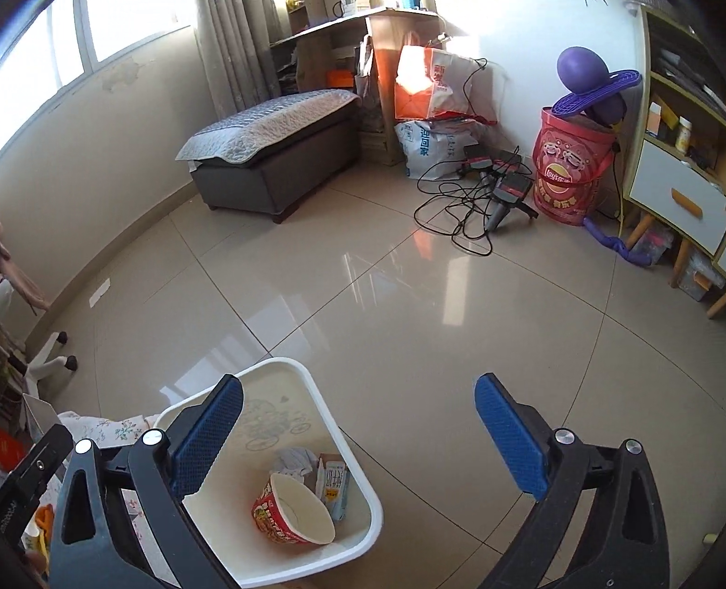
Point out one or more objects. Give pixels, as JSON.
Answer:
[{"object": "white bin", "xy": [287, 566]}]

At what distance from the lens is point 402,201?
925 mm

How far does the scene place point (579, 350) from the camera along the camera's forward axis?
47.7cm

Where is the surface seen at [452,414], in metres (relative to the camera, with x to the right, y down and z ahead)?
(0.159, 0.214, 0.460)

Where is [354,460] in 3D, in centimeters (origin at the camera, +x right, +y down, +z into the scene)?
(-0.7, 13.8, 20.9)

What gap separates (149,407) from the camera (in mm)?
544

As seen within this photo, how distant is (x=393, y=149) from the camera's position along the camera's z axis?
42.87 inches

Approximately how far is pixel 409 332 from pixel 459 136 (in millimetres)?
750

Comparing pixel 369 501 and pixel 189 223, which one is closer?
pixel 369 501

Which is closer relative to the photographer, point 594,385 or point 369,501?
point 369,501

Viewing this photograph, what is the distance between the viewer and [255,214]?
3.423ft

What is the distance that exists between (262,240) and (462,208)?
2.179 ft

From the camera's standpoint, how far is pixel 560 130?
0.560 metres

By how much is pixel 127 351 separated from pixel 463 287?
3.342 ft

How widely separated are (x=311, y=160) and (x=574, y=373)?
3.383 feet

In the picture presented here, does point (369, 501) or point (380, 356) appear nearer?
point (369, 501)

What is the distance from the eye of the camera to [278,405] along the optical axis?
333 mm

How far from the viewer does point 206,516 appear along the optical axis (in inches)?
8.74
